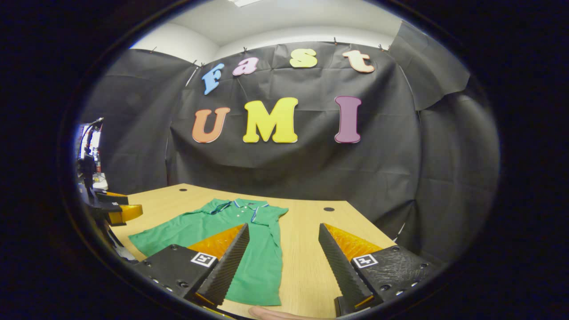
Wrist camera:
z offset pixel (358, 74) from pixel (235, 209) ... 11 centimeters
depth of pixel (292, 197) ... 82 centimeters
camera range to pixel (354, 153) ... 72 centimeters
foreground pick, pixel (238, 196) vs pixel (363, 221) ... Pixel (363, 221)
true distance pixel (292, 197) to pixel (354, 153) ... 46 centimeters
pixel (277, 129) distance from lens ... 80 centimeters
